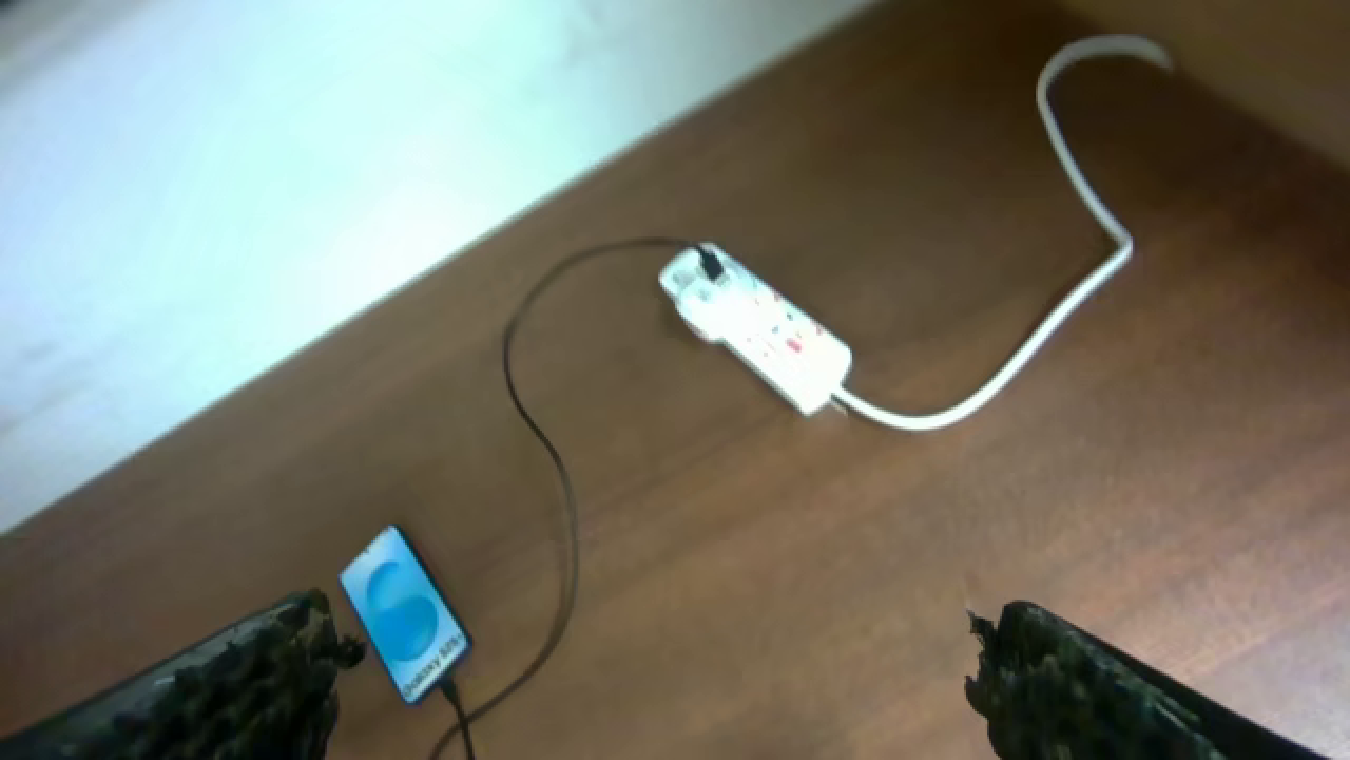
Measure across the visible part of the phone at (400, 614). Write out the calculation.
Actual size: about 7.4 cm
Edge pixels: (369, 635), (437, 591)
Size in pixels = sqrt((437 - 369)^2 + (635 - 591)^2) = 81 px
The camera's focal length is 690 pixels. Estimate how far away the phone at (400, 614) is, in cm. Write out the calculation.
Depth = focal length * actual size / size in pixels = 690 * 7.4 / 81 = 63.0 cm
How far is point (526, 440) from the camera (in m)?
0.664
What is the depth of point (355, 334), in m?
0.819
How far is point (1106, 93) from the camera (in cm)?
62.8
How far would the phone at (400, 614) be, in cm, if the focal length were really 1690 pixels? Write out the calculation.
Depth = focal length * actual size / size in pixels = 1690 * 7.4 / 81 = 154.4 cm
